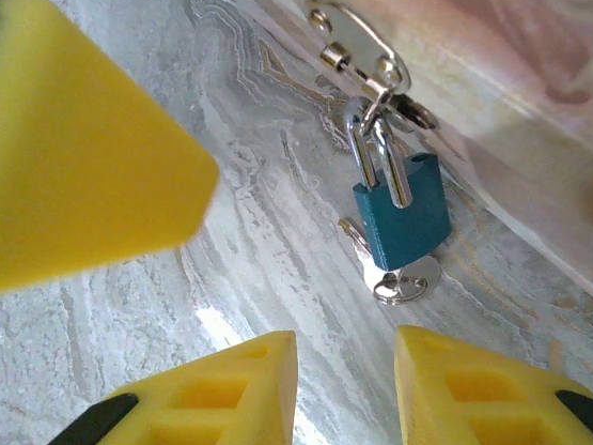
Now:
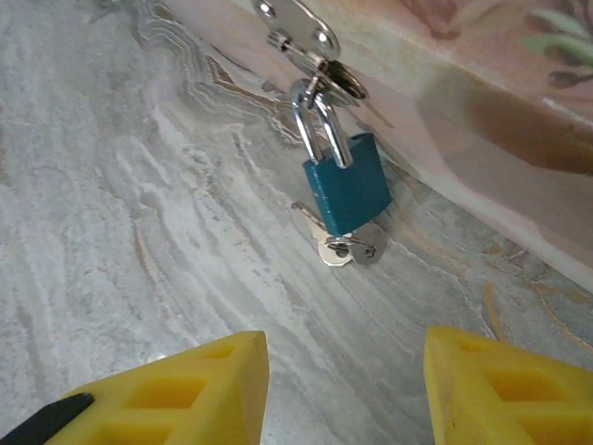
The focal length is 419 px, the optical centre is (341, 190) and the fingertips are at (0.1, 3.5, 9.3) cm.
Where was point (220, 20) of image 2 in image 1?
[272, 13]
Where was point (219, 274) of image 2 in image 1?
[255, 284]
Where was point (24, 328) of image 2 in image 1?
[65, 310]
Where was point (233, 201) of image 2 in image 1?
[275, 206]
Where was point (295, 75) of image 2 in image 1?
[351, 92]
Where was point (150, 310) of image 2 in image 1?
[183, 311]
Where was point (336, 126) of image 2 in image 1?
[394, 153]
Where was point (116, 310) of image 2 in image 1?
[152, 306]
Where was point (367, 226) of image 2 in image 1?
[420, 261]
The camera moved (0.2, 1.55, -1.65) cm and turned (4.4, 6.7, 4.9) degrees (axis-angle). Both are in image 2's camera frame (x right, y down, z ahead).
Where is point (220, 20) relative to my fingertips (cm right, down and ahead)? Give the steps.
Same point in image 1: (272, 13)
Lens distortion: small
With the camera's turn undone = (272, 13) rotated by (-4.4, -6.7, -4.9) degrees = (210, 54)
Parallax in y = 54 - 20 = 34 px
Pixels from centre = 54 - 190 = -136 px
Depth = (focal length * move down - pixels from centre * move ahead) / parallax = (419 * 1.55 - (-136) * (-1.65)) / 34 = (649.45 - 224.4) / 34 = 425.05 / 34 = 12.5 cm
Right of the camera = (x - centre x) * depth / focal length = (220 - 341) * 12.5 / 419 = -3.6 cm
Down from the camera = (y - centre y) * depth / focal length = (20 - 190) * 12.5 / 419 = -5.1 cm
Offset = (right, down, depth) - fingertips = (-3.6, -5.1, 12.5) - (0.1, 3.5, 9.3) = (-3.7, -8.6, 3.2) cm
Between the fingers? no
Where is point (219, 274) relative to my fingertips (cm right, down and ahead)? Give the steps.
Same point in image 1: (255, 284)
Lens distortion: small
With the camera's turn undone = (255, 284) rotated by (-4.4, -6.7, -4.9) degrees = (210, 332)
Parallax in y = 332 - 274 = 58 px
Pixels from centre = 332 - 190 = 142 px
Depth = (focal length * move down - pixels from centre * move ahead) / parallax = (419 * 1.55 - 142 * (-1.65)) / 58 = (649.45 - (-234.3)) / 58 = 883.75 / 58 = 15.2 cm
Right of the camera = (x - centre x) * depth / focal length = (219 - 341) * 15.2 / 419 = -4.4 cm
Down from the camera = (y - centre y) * depth / focal length = (274 - 190) * 15.2 / 419 = 3.0 cm
Offset = (right, down, depth) - fingertips = (-4.4, 3.0, 15.2) - (0.1, 3.5, 9.3) = (-4.5, -0.5, 5.9) cm
Between the fingers? no
